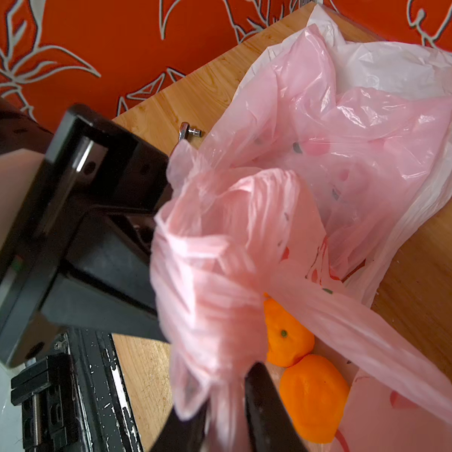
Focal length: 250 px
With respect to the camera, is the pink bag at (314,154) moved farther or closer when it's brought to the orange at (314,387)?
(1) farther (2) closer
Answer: 2
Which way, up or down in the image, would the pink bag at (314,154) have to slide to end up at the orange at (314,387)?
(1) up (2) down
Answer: 2
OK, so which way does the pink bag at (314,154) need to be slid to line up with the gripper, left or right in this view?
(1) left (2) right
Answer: 1
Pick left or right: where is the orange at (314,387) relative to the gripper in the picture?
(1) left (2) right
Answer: 2
